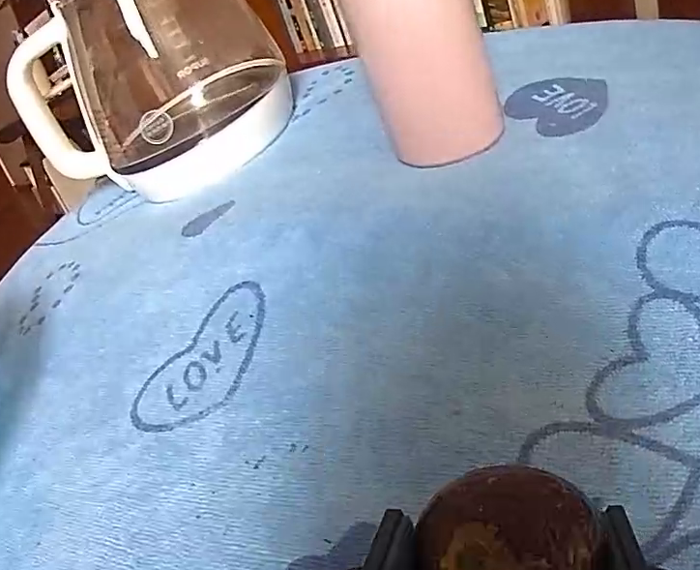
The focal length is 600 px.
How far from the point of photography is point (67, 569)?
0.196 meters

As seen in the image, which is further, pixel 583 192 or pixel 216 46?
pixel 216 46

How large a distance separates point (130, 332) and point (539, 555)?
0.256 m

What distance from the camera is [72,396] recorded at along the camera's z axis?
0.278 m

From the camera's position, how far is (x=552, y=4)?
913 millimetres

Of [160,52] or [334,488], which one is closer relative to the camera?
[334,488]

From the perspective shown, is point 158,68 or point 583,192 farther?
point 158,68

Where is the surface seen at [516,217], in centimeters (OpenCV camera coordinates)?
(6.9, -2.9, 24.4)

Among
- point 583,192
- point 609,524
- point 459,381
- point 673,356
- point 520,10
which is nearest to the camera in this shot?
point 609,524

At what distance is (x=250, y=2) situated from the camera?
133.6 centimetres

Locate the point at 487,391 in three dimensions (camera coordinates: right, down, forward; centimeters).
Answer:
(4.3, 3.3, 18.2)

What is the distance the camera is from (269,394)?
222 millimetres

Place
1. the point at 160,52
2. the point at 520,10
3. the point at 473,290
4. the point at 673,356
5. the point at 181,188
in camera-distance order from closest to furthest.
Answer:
the point at 673,356 < the point at 473,290 < the point at 160,52 < the point at 181,188 < the point at 520,10

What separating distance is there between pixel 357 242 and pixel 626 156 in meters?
0.130

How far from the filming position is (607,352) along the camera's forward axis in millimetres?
173

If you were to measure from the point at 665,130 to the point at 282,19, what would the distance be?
1.308 meters

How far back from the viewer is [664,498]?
0.130 meters

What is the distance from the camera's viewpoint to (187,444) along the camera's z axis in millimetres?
219

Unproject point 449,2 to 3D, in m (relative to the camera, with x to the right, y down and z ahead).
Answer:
(0.039, -0.135, 0.259)

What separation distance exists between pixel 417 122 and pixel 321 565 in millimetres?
217

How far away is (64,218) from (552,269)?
0.432 m

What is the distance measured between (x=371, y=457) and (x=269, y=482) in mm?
37

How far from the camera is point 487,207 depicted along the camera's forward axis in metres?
0.257
